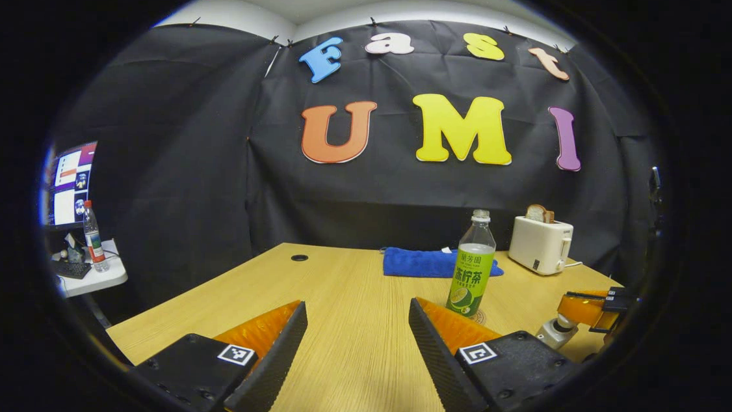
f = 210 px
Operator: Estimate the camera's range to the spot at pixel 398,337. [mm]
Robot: About 238 mm
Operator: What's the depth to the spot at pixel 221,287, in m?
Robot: About 0.331 m
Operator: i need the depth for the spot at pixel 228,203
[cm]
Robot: About 62.3 cm
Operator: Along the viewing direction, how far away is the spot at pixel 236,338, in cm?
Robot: About 7.2 cm
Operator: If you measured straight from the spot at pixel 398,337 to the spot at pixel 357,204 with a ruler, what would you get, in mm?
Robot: About 490 mm
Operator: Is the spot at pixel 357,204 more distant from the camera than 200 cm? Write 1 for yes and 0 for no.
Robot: 0
